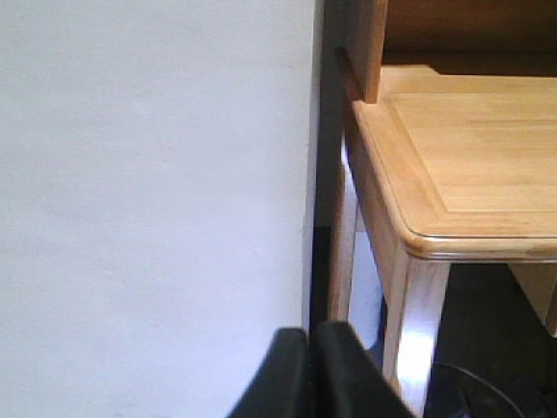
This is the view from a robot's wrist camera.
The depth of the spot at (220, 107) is 76.5 centimeters.
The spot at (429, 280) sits 56.4 centimeters from the camera.
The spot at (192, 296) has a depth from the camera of 90.7 centimeters.
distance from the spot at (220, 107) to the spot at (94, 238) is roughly 24.5 centimeters
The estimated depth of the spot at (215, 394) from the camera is 100.8 centimeters.
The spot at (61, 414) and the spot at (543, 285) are 75.0 centimeters apart.
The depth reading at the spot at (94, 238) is 85.2 centimeters.
